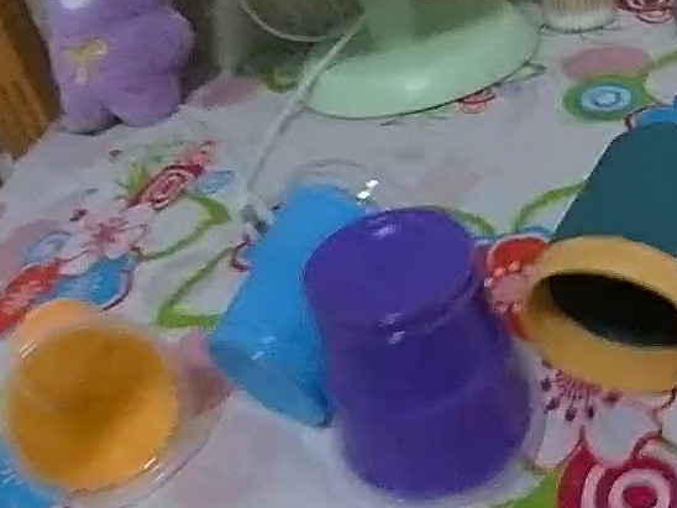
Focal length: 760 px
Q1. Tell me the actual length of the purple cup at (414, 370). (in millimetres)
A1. 94

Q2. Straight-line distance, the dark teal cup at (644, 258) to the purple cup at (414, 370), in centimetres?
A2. 8

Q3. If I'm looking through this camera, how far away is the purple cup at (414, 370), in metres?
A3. 0.21

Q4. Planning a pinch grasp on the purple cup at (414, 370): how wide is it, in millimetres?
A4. 57

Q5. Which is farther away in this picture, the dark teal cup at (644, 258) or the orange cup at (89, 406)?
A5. orange cup

